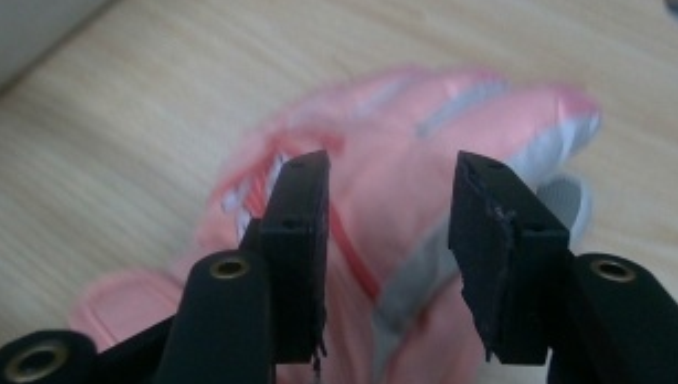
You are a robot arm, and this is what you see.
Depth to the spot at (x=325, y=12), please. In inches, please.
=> 10.9
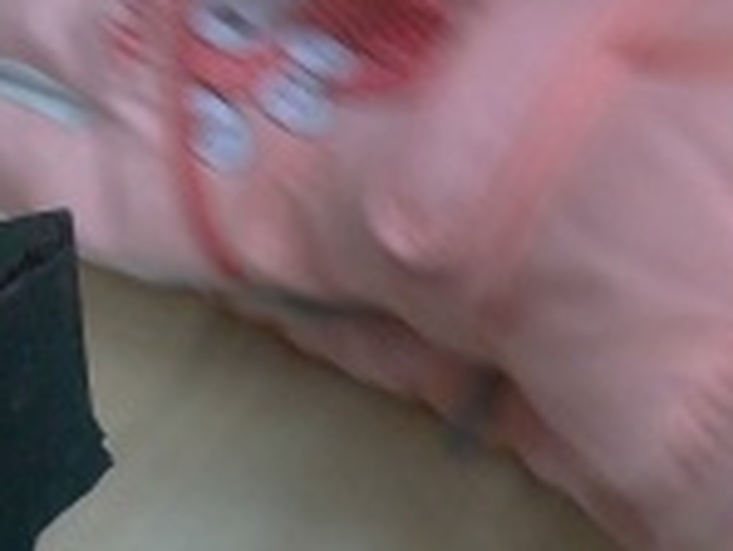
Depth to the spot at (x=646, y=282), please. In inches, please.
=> 5.5
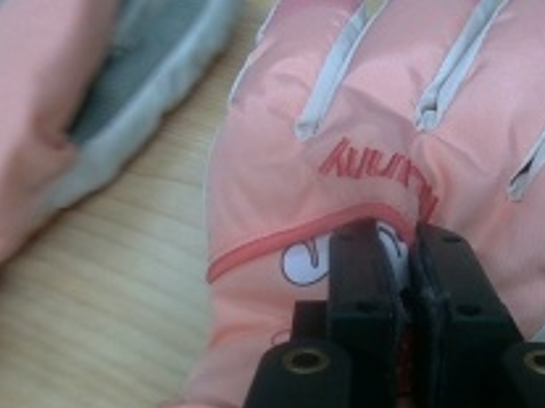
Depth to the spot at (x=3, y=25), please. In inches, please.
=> 7.1
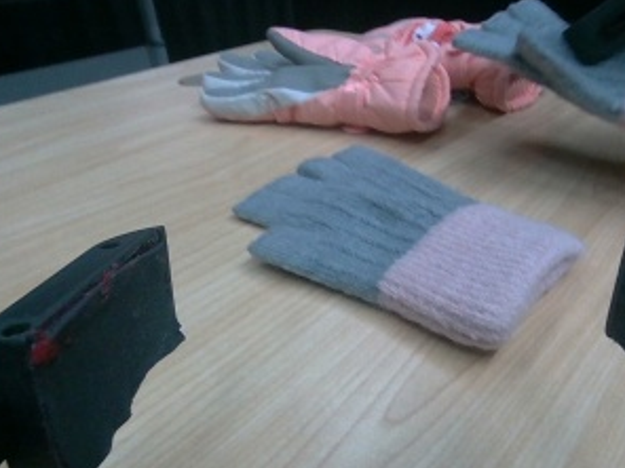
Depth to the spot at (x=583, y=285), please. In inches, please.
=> 7.3
